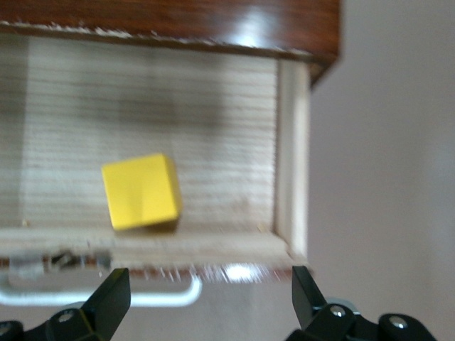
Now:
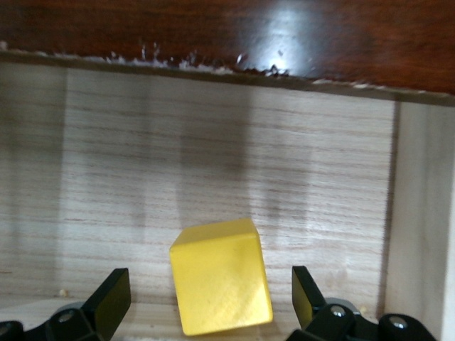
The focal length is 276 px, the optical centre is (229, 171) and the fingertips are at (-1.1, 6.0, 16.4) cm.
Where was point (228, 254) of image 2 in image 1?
[143, 170]
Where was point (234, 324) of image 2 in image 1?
[147, 217]
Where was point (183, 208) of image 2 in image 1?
[121, 155]
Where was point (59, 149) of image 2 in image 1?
[22, 111]
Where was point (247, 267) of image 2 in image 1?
[157, 178]
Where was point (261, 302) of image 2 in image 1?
[168, 202]
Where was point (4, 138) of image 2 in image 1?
out of view
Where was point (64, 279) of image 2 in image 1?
[25, 213]
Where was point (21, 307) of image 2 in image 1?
out of view
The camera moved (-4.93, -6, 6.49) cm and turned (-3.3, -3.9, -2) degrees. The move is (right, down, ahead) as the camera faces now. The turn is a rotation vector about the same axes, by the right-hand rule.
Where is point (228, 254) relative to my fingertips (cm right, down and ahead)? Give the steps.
Match in image 1: (143, 170)
Lens distortion: small
Corrected for the turn = (143, 170) rotated by (3.3, 3.9, 2) degrees = (163, 152)
Shift in y = 152 − 254 = -102 px
Pixels from centre = 152 − 171 = -19 px
Depth = (focal length × move down − pixels from centre × move ahead) / shift = (276 × (-6) − (-19) × 6.49) / (-102) = (-1656 − (-123.31)) / (-102) = -1532.69 / (-102) = 15.0 cm
Right of the camera = (x − centre x) × depth / focal length = (228 − 229) × 15.0 / 276 = -0.1 cm
Down from the camera = (y − centre y) × depth / focal length = (254 − 171) × 15.0 / 276 = 4.5 cm
From the fingertips = (right, down, depth) − fingertips = (-0.1, 4.5, 15.0) − (-1.1, 6.0, 16.4) = (1.0, -1.5, -1.4) cm
Would closing now pinch that exact spot? maybe
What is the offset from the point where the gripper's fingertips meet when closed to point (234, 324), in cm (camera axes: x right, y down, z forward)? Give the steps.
Match in image 1: (147, 217)
Lens distortion: small
Corrected for the turn = (147, 217) rotated by (3.3, 3.9, 2) degrees = (166, 198)
Shift in y = 198 − 324 = -126 px
Pixels from centre = 198 − 171 = 27 px
Depth = (focal length × move down − pixels from centre × move ahead) / shift = (276 × (-6) − 27 × 6.49) / (-126) = (-1656 − 175.23) / (-126) = -1831.23 / (-126) = 14.5 cm
Right of the camera = (x − centre x) × depth / focal length = (234 − 229) × 14.5 / 276 = 0.3 cm
Down from the camera = (y − centre y) × depth / focal length = (324 − 171) × 14.5 / 276 = 8.0 cm
From the fingertips = (right, down, depth) − fingertips = (0.3, 8.0, 14.5) − (-1.1, 6.0, 16.4) = (1.4, 2.0, -1.9) cm
Would closing now pinch that exact spot? no
